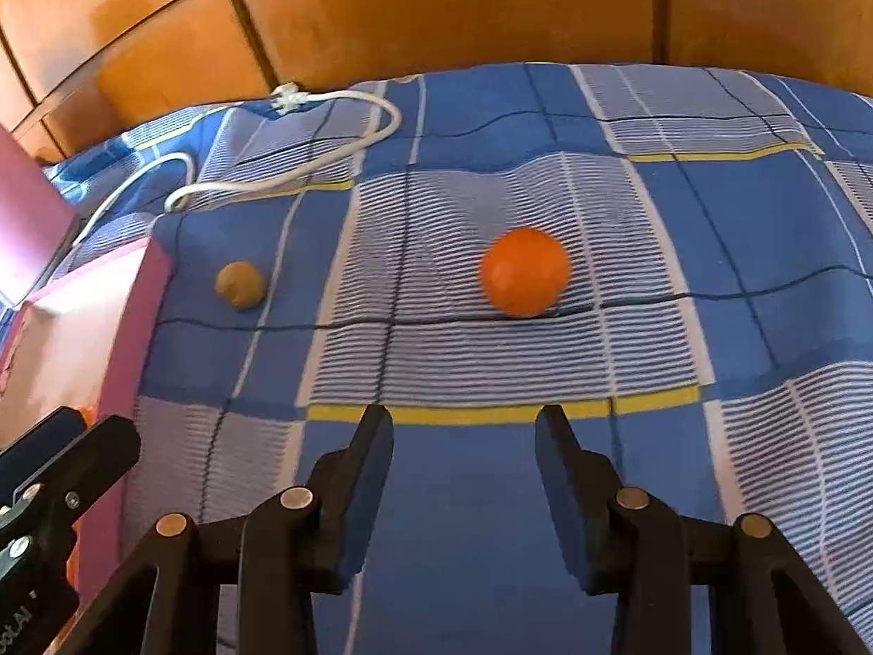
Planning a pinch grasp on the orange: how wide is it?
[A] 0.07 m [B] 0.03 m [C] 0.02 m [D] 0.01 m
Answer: [B] 0.03 m
